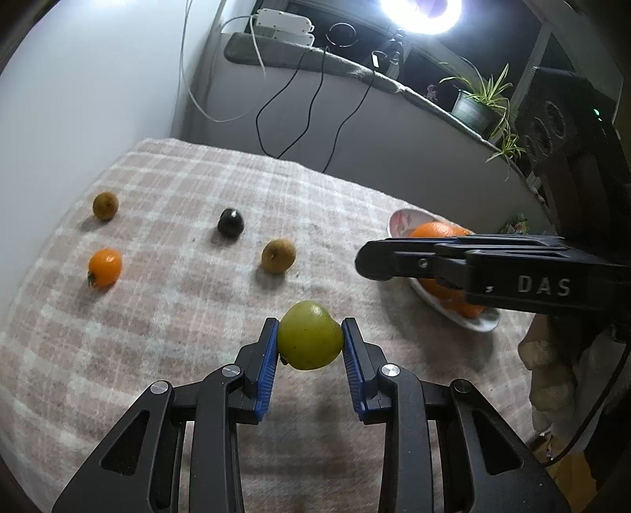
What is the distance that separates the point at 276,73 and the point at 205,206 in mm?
417

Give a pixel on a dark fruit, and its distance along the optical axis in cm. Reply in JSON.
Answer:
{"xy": [231, 223], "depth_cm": 19.4}

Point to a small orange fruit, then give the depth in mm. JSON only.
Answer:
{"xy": [105, 267], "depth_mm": 119}

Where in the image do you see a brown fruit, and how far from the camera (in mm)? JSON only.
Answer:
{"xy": [278, 255], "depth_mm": 184}

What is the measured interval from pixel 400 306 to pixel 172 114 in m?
0.53

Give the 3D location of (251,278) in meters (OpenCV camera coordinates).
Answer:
(-0.046, 0.012, 0.181)

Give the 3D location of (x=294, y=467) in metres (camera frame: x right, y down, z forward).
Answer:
(-0.009, 0.112, 0.097)

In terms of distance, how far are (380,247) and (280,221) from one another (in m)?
0.14

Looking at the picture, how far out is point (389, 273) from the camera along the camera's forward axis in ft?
0.38

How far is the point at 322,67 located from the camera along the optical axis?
411mm

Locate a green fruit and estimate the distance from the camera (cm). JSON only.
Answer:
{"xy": [310, 336], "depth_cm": 10.0}

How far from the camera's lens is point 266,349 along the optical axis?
9.2 centimetres

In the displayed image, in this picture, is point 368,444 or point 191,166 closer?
point 368,444

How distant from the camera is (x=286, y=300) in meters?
0.18

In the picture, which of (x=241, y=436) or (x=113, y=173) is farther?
(x=113, y=173)

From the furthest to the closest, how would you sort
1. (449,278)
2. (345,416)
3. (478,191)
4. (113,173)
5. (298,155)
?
(478,191)
(298,155)
(113,173)
(345,416)
(449,278)

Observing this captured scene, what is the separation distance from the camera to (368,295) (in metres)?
0.21

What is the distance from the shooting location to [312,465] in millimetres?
101

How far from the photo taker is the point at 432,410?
6.1 cm

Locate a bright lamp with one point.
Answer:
(420,14)

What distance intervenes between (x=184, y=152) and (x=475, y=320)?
0.40m

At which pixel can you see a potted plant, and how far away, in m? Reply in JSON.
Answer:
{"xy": [478, 106], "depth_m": 0.497}

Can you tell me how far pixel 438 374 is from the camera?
0.553 ft
